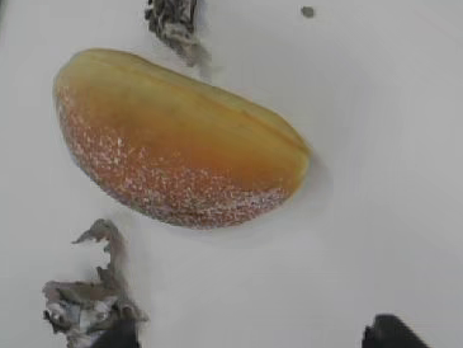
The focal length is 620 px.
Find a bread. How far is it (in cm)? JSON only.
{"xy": [183, 151], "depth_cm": 24.3}
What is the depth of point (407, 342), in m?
0.104
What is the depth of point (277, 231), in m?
0.294
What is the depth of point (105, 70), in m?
0.260
